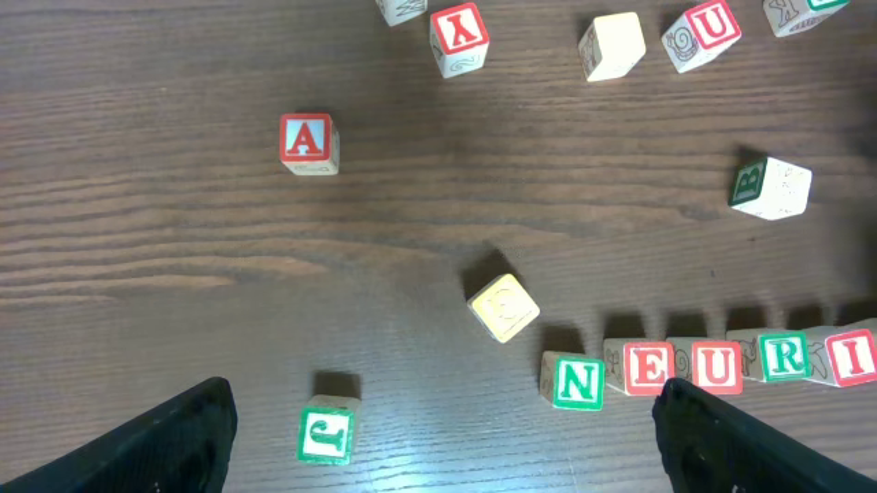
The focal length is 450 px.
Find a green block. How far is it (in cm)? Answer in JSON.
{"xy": [784, 351], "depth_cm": 25.9}
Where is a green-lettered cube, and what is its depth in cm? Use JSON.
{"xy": [330, 419], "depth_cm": 24.9}
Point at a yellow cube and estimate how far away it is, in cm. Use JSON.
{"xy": [503, 307], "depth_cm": 26.0}
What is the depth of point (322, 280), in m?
0.29
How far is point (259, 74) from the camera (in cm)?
30.0
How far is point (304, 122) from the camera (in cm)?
26.6
